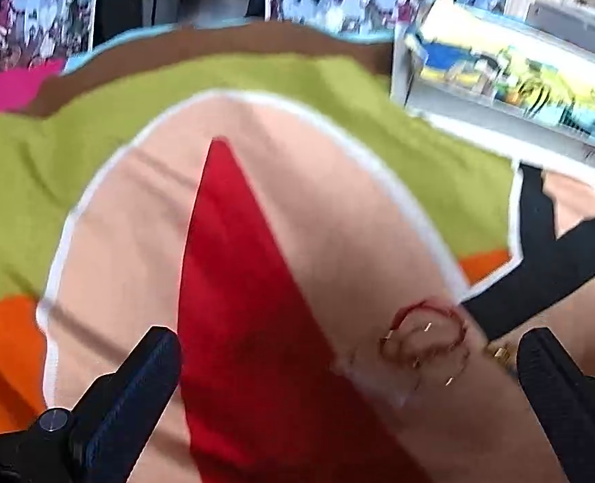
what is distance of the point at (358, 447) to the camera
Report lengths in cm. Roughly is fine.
20
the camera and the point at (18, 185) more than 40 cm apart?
no
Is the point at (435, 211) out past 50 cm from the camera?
no
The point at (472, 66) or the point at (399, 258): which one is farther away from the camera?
point at (472, 66)
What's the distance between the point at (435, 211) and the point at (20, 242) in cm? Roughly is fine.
28
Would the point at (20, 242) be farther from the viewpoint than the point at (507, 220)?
no
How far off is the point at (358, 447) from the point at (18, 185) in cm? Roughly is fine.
27
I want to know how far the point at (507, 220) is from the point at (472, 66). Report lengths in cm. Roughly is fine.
23
